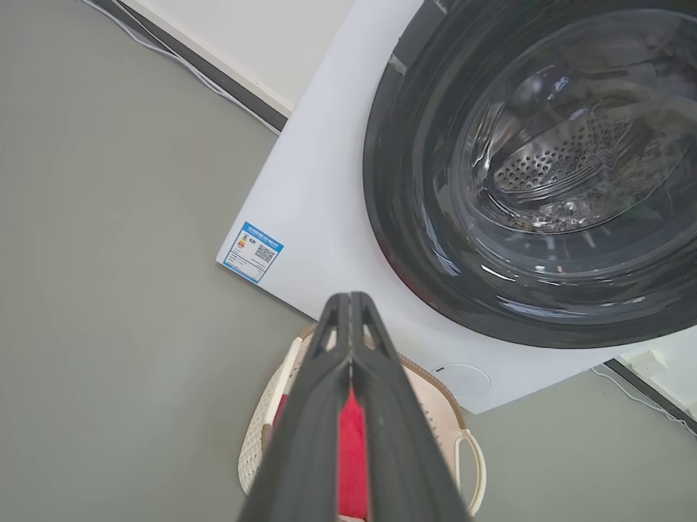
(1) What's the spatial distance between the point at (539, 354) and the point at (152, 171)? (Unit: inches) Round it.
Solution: Straight line: 32 in.
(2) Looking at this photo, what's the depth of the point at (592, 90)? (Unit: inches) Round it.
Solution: The depth is 14 in.
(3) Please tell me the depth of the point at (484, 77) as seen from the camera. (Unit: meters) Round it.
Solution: Close to 0.34 m.
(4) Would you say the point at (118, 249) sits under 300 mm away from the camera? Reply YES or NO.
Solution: NO.
